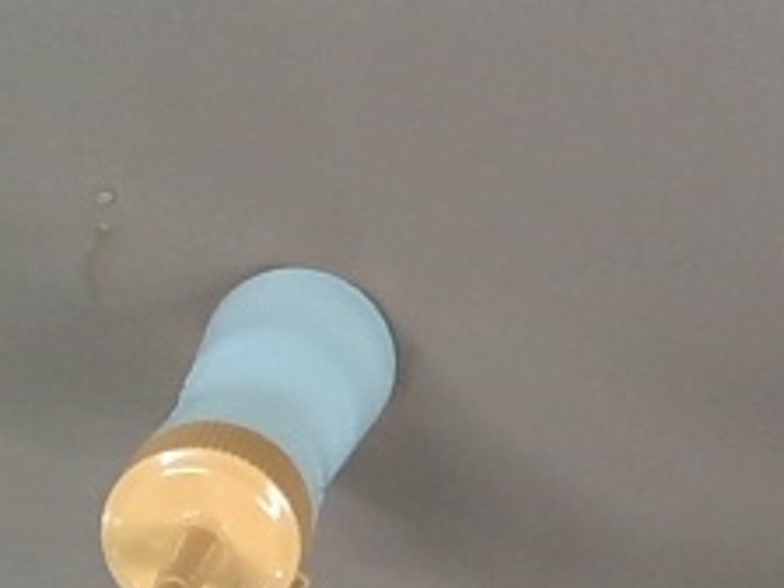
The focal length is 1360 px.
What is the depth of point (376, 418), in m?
0.495
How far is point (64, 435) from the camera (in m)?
0.520
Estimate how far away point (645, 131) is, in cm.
47.6
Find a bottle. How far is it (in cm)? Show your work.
Position in the image: (208, 516)
Edges: (168, 417), (325, 495)
Size in pixels = sqrt((325 - 168)^2 + (495 - 417)^2) = 175 px
Physical size: about 4.8 cm
Distance = focal length * physical size / size in pixels = 1360 * 4.8 / 175 = 37.3 cm
